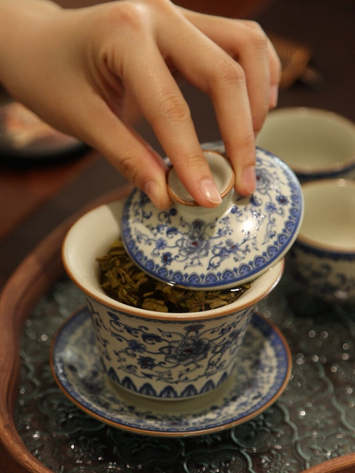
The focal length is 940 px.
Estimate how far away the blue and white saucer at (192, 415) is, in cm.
43.7
